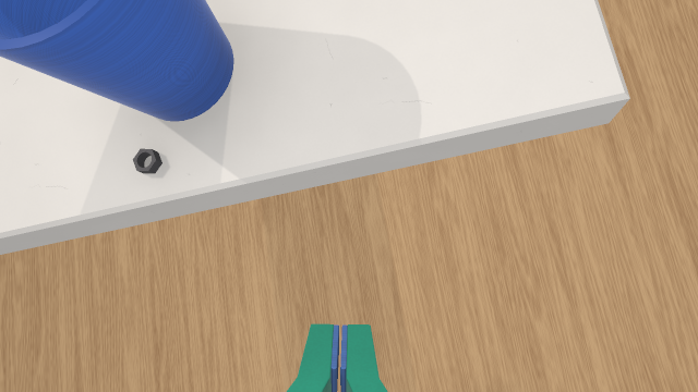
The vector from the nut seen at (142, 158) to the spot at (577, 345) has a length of 86 cm.
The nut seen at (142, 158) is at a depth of 21 cm.
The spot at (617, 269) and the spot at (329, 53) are 85 cm apart.
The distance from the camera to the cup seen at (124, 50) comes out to 15 cm.
